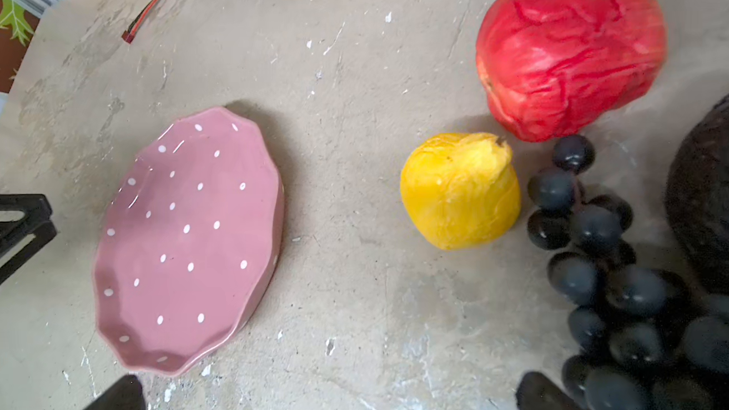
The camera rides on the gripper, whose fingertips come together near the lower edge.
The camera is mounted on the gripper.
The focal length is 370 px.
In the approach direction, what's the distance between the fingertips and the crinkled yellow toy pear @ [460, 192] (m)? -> Approx. 0.089 m
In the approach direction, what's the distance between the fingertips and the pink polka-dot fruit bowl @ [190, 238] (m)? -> Approx. 0.189 m
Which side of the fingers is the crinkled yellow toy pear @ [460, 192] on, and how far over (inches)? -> Right by 2.3 in
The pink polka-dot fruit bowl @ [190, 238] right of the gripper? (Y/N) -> N
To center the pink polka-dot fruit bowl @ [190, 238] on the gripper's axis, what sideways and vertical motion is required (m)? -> Left by 0.112 m; down by 0.084 m
